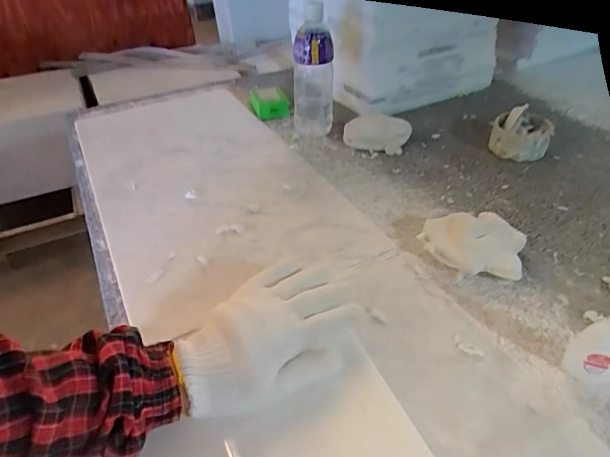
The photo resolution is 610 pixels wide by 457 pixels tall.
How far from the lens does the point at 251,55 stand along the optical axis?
165.3 centimetres

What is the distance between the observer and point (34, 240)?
1.663 meters

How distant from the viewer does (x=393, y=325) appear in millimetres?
427

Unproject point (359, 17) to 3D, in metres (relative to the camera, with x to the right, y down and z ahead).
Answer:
(0.081, -0.310, 0.654)

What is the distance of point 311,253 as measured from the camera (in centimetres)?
50.0

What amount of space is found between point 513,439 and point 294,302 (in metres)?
0.202

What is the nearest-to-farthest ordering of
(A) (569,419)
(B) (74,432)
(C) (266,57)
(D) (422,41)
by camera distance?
(B) (74,432) → (A) (569,419) → (D) (422,41) → (C) (266,57)

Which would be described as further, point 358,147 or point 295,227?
point 358,147

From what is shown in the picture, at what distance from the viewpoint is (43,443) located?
266 mm

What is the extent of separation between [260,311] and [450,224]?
0.248m

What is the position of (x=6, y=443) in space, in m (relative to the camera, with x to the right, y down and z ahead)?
(-0.173, 0.125, 0.259)

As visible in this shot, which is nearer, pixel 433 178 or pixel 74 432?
pixel 74 432

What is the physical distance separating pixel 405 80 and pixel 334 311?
532 mm

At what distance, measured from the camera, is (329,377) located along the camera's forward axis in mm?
364

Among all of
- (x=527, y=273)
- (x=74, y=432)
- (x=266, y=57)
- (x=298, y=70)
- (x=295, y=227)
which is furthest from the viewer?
(x=266, y=57)

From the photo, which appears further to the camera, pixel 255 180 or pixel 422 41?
pixel 422 41

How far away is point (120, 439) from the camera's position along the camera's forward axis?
0.299 metres

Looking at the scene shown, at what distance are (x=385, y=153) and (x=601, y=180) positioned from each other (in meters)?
0.299

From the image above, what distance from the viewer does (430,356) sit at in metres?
0.400

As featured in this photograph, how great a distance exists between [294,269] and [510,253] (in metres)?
0.235

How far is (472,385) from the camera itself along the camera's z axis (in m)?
0.376

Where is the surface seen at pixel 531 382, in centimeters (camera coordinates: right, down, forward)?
(19.4, 13.3, 38.0)

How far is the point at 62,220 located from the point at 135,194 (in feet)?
4.056
